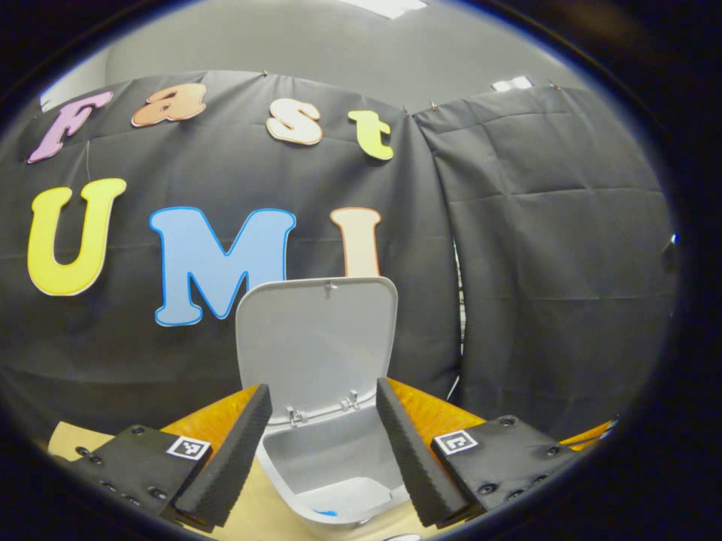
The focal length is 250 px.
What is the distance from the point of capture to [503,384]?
541 mm

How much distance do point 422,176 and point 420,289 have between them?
41.9cm

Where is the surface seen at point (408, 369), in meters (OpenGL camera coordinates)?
(0.149, -0.320, -0.635)

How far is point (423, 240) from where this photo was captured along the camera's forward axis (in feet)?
2.329

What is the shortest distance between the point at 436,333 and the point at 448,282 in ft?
0.578

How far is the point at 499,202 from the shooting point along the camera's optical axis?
614 mm

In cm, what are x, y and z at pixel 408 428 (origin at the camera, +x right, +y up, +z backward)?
(2.5, -7.7, -8.3)

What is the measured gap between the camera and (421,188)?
0.725m

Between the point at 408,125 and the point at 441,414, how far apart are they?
999mm

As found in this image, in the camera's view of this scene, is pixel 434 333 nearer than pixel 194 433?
No

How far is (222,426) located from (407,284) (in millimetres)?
640

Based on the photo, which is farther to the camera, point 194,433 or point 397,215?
point 397,215

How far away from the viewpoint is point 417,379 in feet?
2.077

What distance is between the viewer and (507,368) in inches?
21.64

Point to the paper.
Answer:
[327,514]

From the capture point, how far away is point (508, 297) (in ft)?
1.945

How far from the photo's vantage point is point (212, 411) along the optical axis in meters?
0.082
